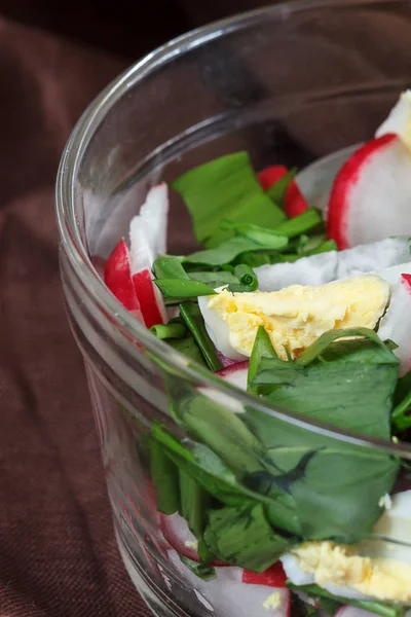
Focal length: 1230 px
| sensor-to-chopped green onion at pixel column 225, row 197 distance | 0.254 m. |
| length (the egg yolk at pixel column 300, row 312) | 0.027 m. |
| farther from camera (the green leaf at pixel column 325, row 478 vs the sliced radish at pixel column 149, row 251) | The sliced radish. |
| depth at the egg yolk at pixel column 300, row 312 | 0.200 m. |
